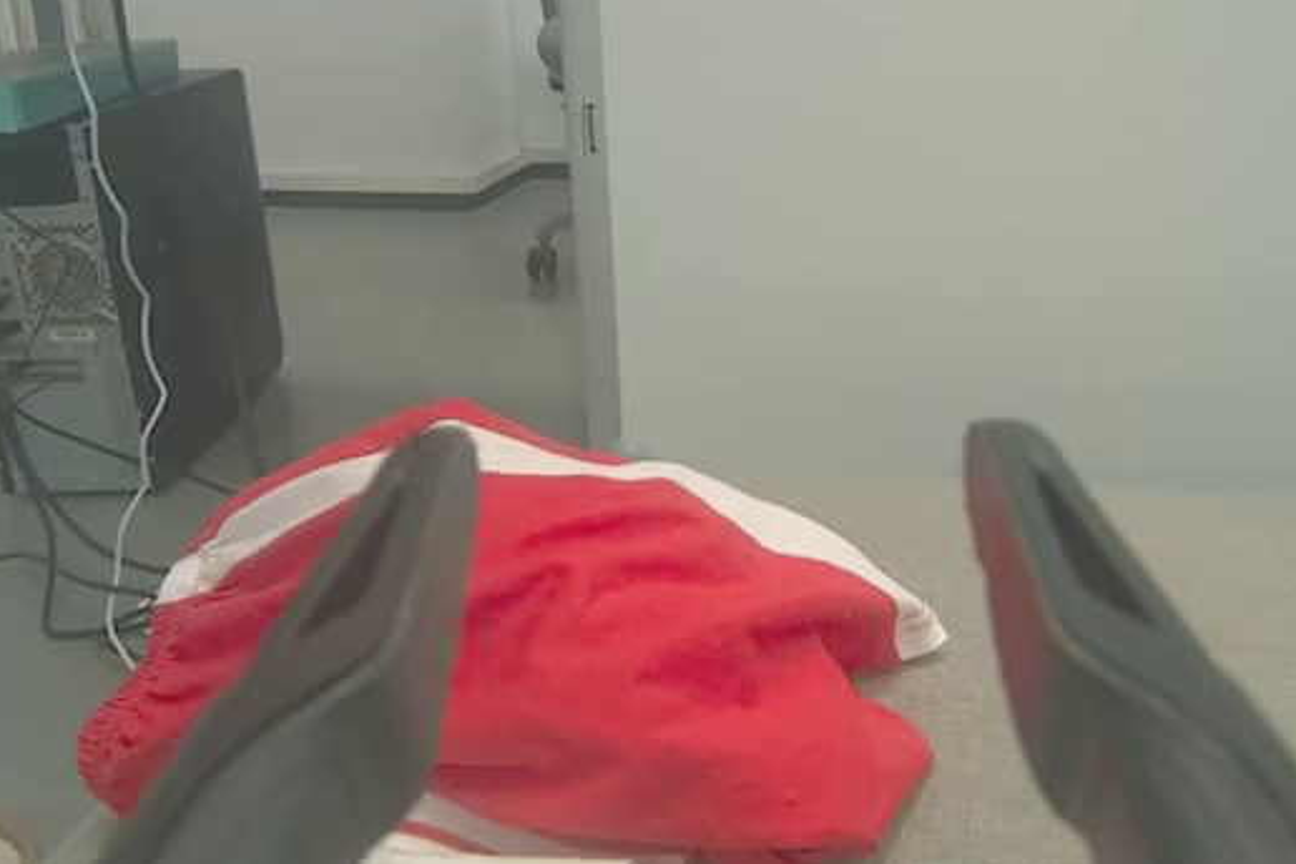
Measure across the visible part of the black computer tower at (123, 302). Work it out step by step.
Real span ≈ 42.4 cm
Edges: (84, 117), (162, 481)
Span in pixels = √((162 − 84)² + (481 − 117)²) = 372 px
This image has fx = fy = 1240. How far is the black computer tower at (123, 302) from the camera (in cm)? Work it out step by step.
Distance from the camera = focal length × real span ÷ span in pixels = 1240 × 42.4 ÷ 372 = 141.3 cm
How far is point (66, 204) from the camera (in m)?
1.317
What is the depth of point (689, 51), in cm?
83.7
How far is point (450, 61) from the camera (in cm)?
287.9
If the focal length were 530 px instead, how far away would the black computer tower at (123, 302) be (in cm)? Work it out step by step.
Distance from the camera = focal length × real span ÷ span in pixels = 530 × 42.4 ÷ 372 = 60.4 cm
